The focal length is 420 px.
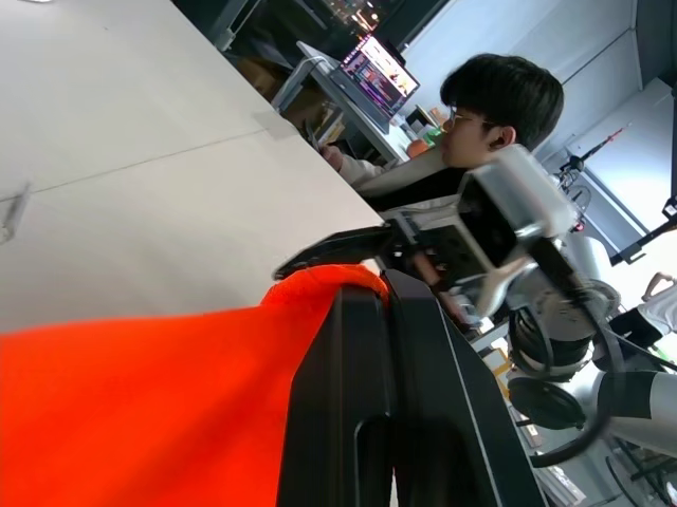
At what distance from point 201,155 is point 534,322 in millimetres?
365

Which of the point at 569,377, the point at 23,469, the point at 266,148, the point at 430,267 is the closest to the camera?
the point at 23,469

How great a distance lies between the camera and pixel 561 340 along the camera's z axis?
317mm

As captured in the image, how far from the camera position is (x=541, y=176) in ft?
0.664

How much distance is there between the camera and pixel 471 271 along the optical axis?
0.231m

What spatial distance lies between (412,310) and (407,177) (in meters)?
0.930

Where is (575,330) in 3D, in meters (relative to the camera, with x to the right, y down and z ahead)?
(0.172, 0.055, 0.302)

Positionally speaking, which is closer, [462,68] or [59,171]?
[59,171]

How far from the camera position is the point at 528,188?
19.9cm

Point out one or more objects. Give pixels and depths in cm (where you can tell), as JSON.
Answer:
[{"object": "orange fabric", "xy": [139, 400]}, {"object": "person", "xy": [498, 106], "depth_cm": 82.1}]

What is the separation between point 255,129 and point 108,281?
1.327 ft

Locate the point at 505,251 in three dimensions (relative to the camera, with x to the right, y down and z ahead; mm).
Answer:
(82, -1, 207)

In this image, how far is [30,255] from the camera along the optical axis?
0.247 meters

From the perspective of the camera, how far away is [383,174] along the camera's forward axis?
1009mm

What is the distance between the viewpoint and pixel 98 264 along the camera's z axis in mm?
277

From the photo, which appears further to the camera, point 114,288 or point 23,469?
point 114,288

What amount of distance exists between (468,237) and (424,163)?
0.782 meters

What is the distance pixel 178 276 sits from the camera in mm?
319
